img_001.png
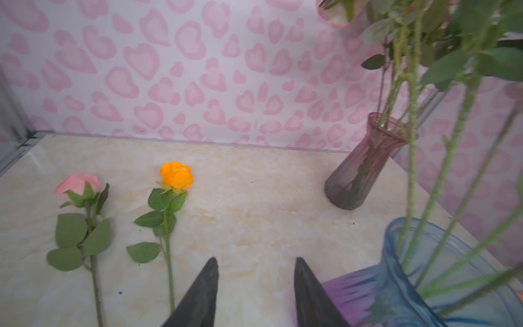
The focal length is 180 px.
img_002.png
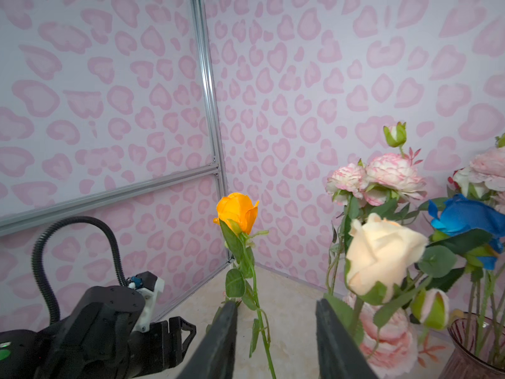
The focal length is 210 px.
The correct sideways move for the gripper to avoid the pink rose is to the left.
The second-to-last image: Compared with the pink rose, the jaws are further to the right in the image.
